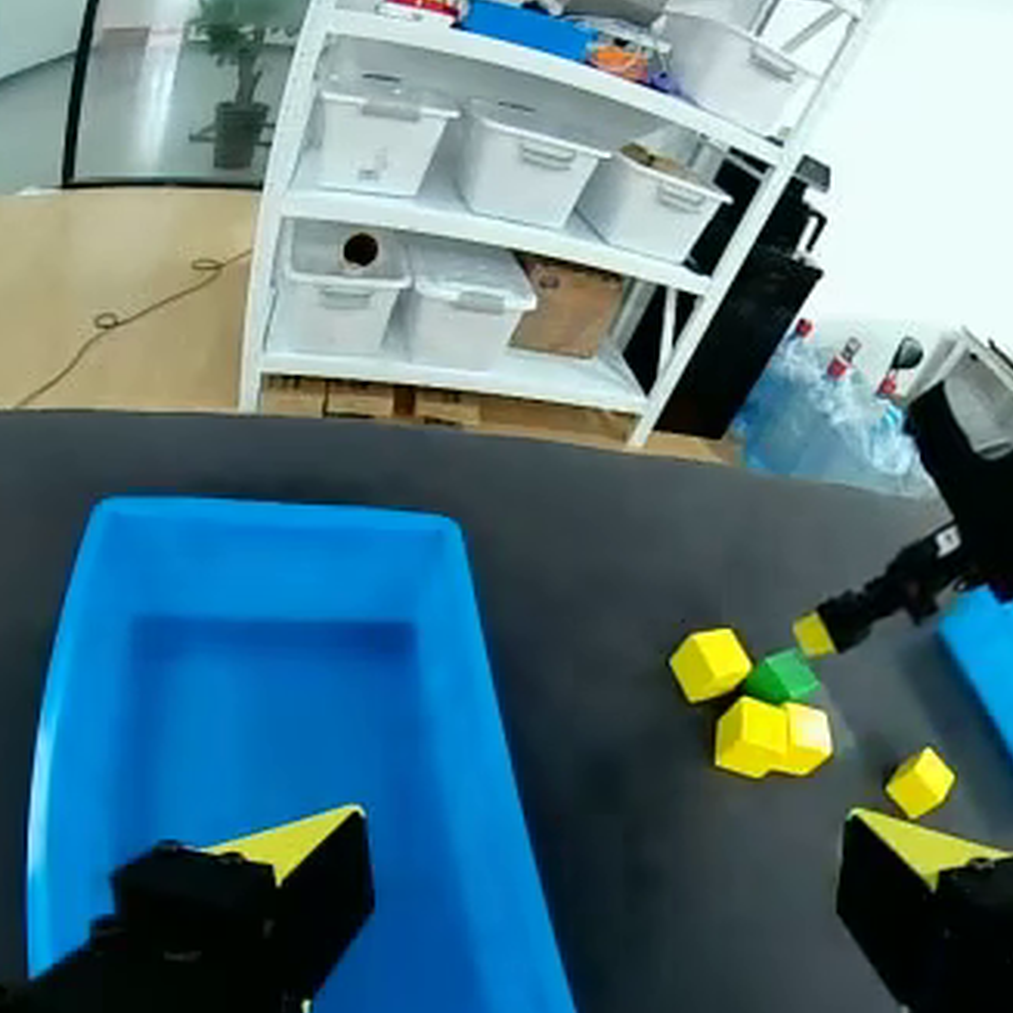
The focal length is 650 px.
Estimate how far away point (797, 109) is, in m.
1.413
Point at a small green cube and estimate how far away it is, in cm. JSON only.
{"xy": [782, 676], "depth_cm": 37.7}
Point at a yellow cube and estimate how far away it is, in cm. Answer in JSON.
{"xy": [707, 661], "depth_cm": 36.4}
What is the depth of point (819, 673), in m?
0.441
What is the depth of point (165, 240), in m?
1.662
